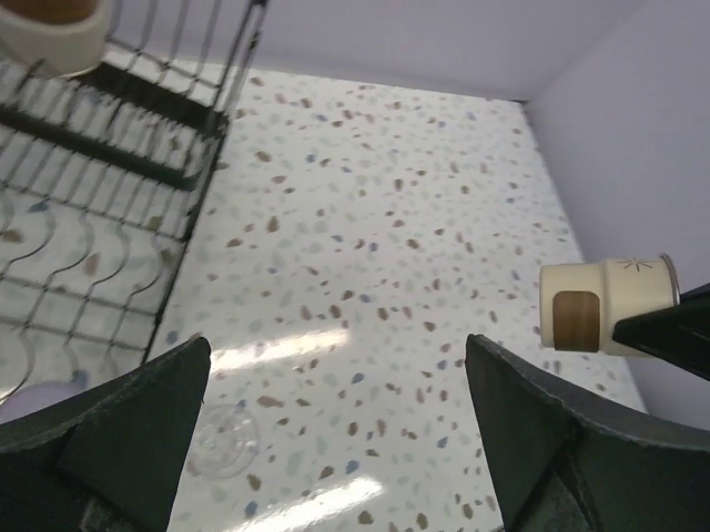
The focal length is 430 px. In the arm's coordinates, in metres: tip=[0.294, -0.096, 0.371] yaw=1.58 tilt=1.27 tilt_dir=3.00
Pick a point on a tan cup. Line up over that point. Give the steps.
Tan cup: pixel (585, 298)
Where the gripper would land: (198, 413)
Offset right in the picture ≈ 0.207 m
Offset up in the picture ≈ 0.060 m
Picture right, in the arm's axes = (cos(yaw), sin(yaw)) = (cos(1.58), sin(1.58)) = (-0.009, 1.000)
Picture up, in the arm's axes = (-sin(yaw), cos(yaw)) = (-1.000, -0.009)
Move = offset right · picture right + offset up · picture up = 0.207 · (-0.009, 1.000) + 0.060 · (-1.000, -0.009) = (-0.062, 0.206) m
Target = tip + move = (0.294, -0.096) + (-0.062, 0.206) = (0.232, 0.110) m
Distance to move = √((-0.062)² + 0.206²) = 0.215 m
Already lined up (within 0.02 m)? 0.215 ≥ 0.02, so no
